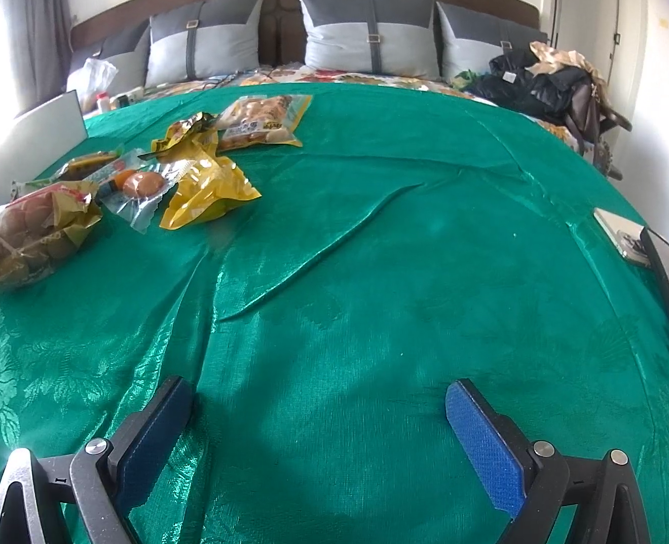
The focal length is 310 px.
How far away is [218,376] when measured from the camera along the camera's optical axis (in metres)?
0.11

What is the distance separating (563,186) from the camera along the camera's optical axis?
0.26 metres

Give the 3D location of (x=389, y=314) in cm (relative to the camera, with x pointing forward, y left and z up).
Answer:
(13.2, -2.4, -1.8)

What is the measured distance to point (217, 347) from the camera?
11.6 cm

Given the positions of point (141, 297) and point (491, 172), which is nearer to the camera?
point (141, 297)

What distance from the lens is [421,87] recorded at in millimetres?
890

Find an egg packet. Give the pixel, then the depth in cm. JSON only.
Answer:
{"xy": [139, 188], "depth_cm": 17.7}

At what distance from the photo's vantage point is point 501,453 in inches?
2.50

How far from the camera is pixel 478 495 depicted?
77 millimetres

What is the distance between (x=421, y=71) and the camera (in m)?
1.05

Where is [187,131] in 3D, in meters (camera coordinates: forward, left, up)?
(0.217, 0.118, 0.117)

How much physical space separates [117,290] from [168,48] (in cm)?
144.8

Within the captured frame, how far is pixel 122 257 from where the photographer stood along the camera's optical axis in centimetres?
15.5

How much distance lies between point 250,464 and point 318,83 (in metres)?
0.59

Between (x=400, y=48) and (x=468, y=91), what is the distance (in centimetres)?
32.6

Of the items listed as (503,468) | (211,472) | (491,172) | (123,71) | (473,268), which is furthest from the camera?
(123,71)

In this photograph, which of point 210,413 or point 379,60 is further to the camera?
point 379,60

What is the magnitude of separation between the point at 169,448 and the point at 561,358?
165mm

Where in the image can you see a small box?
(621, 234)
